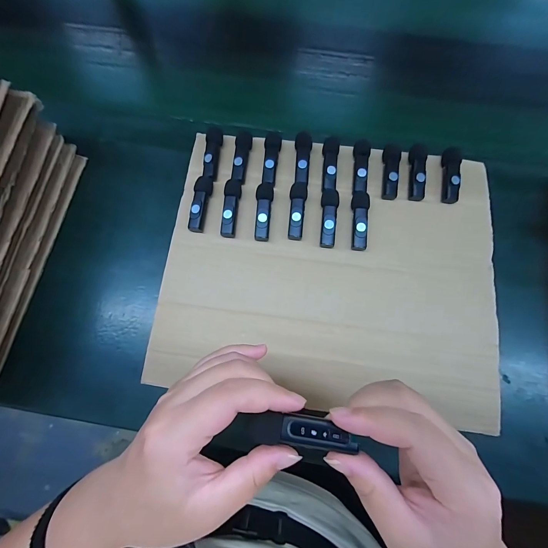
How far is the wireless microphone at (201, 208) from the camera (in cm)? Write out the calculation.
Opposite edges: (206, 176), (192, 231)
Real size across the line of sight ~ 6.4 cm
Size in the image = sqrt((206 - 192)**2 + (231 - 176)**2) = 57 px
Focal length ~ 290 px
Distance from the camera = focal length * real size / size in the image = 290 * 6.4 / 57 = 32.6 cm
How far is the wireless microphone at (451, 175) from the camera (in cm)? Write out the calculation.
Opposite edges: (451, 147), (451, 204)
Real size across the line of sight ~ 6.3 cm
Size in the image = 204 - 147 = 57 px
Distance from the camera = focal length * real size / size in the image = 290 * 6.3 / 57 = 32.1 cm
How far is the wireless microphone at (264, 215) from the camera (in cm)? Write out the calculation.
Opposite edges: (264, 182), (263, 241)
Real size across the line of sight ~ 6.5 cm
Size in the image = sqrt((264 - 263)**2 + (241 - 182)**2) = 59 px
Distance from the camera = focal length * real size / size in the image = 290 * 6.5 / 59 = 31.9 cm
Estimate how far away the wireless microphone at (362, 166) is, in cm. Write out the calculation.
Opposite edges: (362, 139), (361, 191)
Real size across the line of sight ~ 6.0 cm
Size in the image = sqrt((362 - 361)**2 + (191 - 139)**2) = 52 px
Distance from the camera = focal length * real size / size in the image = 290 * 6.0 / 52 = 33.5 cm
